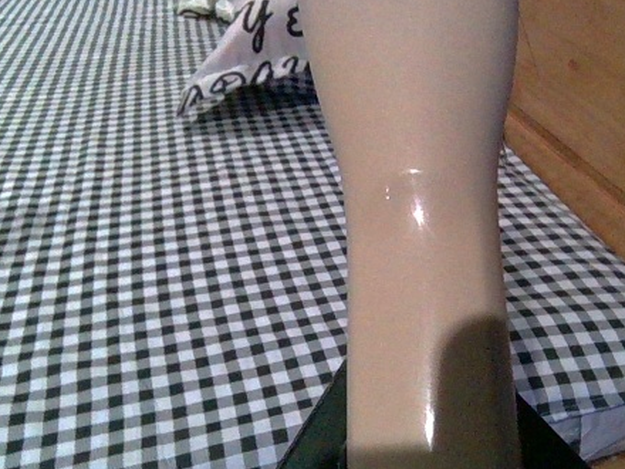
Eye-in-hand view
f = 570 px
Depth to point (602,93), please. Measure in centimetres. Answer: I'd estimate 53.8 cm.
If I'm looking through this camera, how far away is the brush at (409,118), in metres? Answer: It's 0.084 m away.
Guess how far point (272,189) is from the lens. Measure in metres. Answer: Around 0.660 m.
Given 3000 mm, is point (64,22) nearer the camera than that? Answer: Yes
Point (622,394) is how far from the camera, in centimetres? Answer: Looks like 40.7 cm.
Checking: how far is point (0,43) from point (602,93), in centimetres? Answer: It comes to 108.1 cm.
